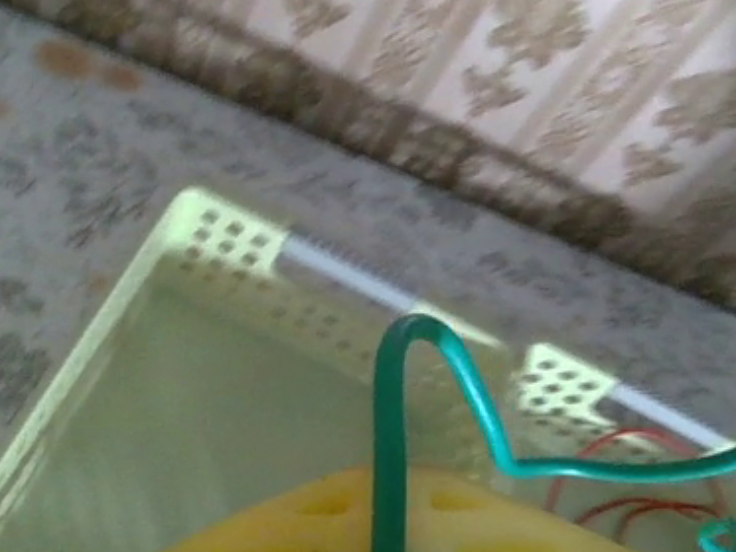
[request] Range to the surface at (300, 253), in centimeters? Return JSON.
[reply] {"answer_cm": 42.2}
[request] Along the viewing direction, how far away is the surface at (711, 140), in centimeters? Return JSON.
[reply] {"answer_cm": 56.4}
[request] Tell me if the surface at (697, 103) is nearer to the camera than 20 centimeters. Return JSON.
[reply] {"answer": false}
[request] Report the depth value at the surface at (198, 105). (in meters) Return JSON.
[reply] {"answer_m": 0.554}
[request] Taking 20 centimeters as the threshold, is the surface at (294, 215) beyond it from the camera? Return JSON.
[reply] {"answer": true}
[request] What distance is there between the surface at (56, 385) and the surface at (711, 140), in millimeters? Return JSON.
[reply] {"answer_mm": 478}
